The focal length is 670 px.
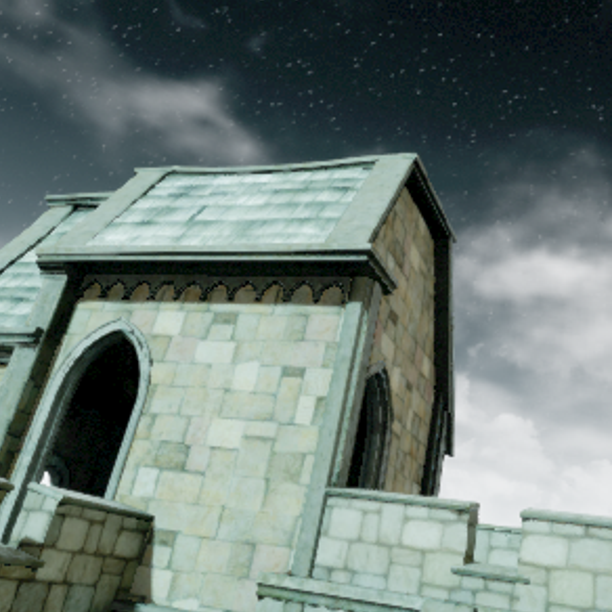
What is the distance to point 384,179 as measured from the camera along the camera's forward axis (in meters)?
12.5

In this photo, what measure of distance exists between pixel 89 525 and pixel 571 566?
6567 millimetres

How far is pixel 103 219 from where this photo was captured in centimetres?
1438

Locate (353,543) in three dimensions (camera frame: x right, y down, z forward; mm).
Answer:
(745, 3352, 9593)

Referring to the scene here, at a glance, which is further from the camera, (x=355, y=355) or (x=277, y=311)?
(x=277, y=311)

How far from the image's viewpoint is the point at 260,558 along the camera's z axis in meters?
10.1

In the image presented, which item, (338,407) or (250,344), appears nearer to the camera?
(338,407)

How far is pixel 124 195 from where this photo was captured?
593 inches

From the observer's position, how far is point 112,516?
10456 millimetres

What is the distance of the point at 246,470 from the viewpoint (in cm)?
1082

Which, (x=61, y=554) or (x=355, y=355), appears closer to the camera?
(x=61, y=554)

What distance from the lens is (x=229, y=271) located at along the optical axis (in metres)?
12.4

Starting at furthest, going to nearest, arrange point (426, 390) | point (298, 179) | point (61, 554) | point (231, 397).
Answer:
point (426, 390) > point (298, 179) > point (231, 397) > point (61, 554)

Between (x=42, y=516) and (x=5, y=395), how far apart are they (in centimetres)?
416

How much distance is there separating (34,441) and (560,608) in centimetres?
927

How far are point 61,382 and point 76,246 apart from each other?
2534 mm

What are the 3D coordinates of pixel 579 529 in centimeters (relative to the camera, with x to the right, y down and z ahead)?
(358, 290, 830)

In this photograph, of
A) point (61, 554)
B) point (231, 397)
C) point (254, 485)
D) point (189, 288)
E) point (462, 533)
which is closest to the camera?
point (462, 533)

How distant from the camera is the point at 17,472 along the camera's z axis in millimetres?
12687

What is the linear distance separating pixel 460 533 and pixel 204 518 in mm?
4005

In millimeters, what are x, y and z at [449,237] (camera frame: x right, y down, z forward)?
(3427, -1588, 15254)

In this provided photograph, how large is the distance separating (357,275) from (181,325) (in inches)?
134

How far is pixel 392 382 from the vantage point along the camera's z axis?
1317 centimetres
